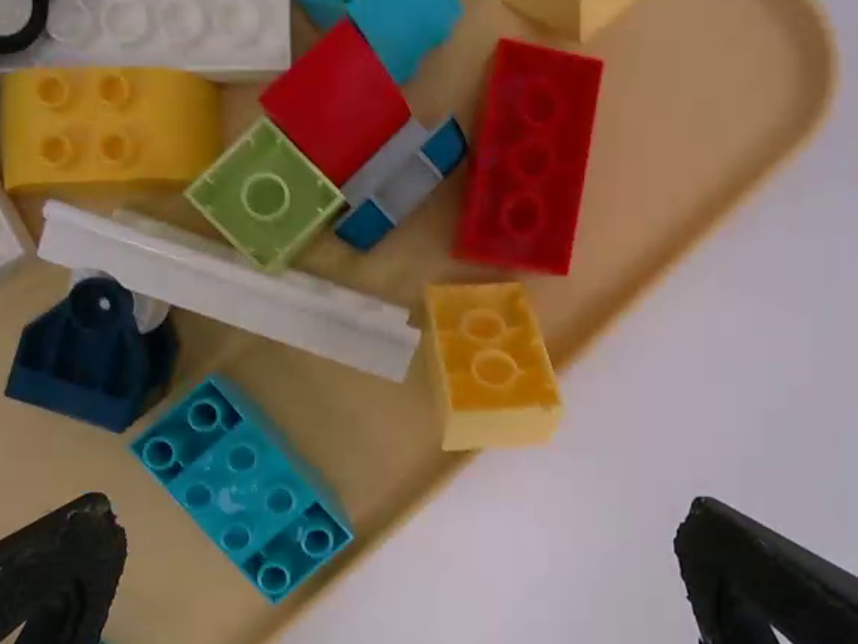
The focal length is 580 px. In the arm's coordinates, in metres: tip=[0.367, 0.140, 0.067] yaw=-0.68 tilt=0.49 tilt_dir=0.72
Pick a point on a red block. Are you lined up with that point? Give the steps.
Red block: at (531, 156)
Going straight down, the gripper lands at: (371, 431)
Offset right in the image ≈ 0.046 m
Offset up in the image ≈ 0.083 m
Image right, in the arm's axes = (cos(yaw), sin(yaw)) = (cos(-0.68), sin(-0.68)) = (0.778, -0.629)
Image up, in the arm's axes = (-sin(yaw), cos(yaw)) = (0.629, 0.778)
Move = offset right × image right + offset up × image up = 0.046 × (0.778, -0.629) + 0.083 × (0.629, 0.778) = (0.088, 0.036) m
New position = tip + move = (0.367, 0.140) + (0.088, 0.036) = (0.455, 0.176) m
Distance to move = √(0.088² + 0.036²) = 0.095 m
Lined up (within 0.02 m)? 0.095 ≥ 0.02, so no
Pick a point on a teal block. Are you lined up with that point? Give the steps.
Teal block: at (241, 488)
Going straight down, the gripper lands at: (371, 431)
Offset right in the image ≈ -0.038 m
Offset up in the image ≈ -0.013 m
Image right, in the arm's axes = (cos(yaw), sin(yaw)) = (cos(-0.68), sin(-0.68)) = (0.778, -0.629)
Image up, in the arm's axes = (-sin(yaw), cos(yaw)) = (0.629, 0.778)
Move = offset right × image right + offset up × image up = -0.038 × (0.778, -0.629) + (-0.013) × (0.629, 0.778) = (-0.038, 0.014) m
New position = tip + move = (0.367, 0.140) + (-0.038, 0.014) = (0.329, 0.154) m
Distance to move = √((-0.038)² + 0.014²) = 0.040 m
Lined up (within 0.02 m)? 0.040 ≥ 0.02, so no
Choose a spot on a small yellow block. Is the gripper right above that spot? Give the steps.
Small yellow block: at (492, 369)
Going straight down, the gripper lands at: (371, 431)
Offset right in the image ≈ 0.033 m
Offset up in the image ≈ 0.021 m
Image right, in the arm's axes = (cos(yaw), sin(yaw)) = (cos(-0.68), sin(-0.68)) = (0.778, -0.629)
Image up, in the arm's axes = (-sin(yaw), cos(yaw)) = (0.629, 0.778)
Move = offset right × image right + offset up × image up = 0.033 × (0.778, -0.629) + 0.021 × (0.629, 0.778) = (0.039, -0.004) m
New position = tip + move = (0.367, 0.140) + (0.039, -0.004) = (0.406, 0.136) m
Distance to move = √(0.039² + (-0.004)²) = 0.039 m
Lined up (within 0.02 m)? 0.039 ≥ 0.02, so no
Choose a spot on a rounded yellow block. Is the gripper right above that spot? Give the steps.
Rounded yellow block: at (110, 124)
Going straight down, the gripper lands at: (371, 431)
Offset right in the image ≈ -0.073 m
Offset up in the image ≈ 0.090 m
Image right, in the arm's axes = (cos(yaw), sin(yaw)) = (cos(-0.68), sin(-0.68)) = (0.778, -0.629)
Image up, in the arm's axes = (-sin(yaw), cos(yaw)) = (0.629, 0.778)
Move = offset right × image right + offset up × image up = -0.073 × (0.778, -0.629) + 0.090 × (0.629, 0.778) = (0.000, 0.116) m
New position = tip + move = (0.367, 0.140) + (0.000, 0.116) = (0.367, 0.256) m
Distance to move = √(0.000² + 0.116²) = 0.116 m
Lined up (within 0.02 m)? 0.116 ≥ 0.02, so no
